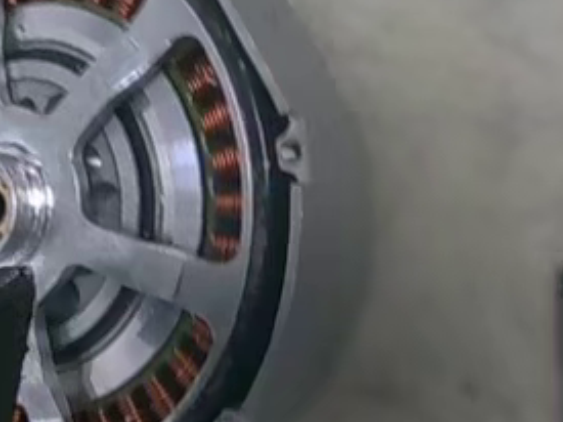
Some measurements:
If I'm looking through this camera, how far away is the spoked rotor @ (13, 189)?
102 mm
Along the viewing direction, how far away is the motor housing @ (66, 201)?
102 mm
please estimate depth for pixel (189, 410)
97 mm
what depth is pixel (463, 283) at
109 mm
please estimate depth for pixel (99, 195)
103 mm
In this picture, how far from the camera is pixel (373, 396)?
113 mm
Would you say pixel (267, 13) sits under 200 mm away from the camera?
yes
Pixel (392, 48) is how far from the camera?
115 mm
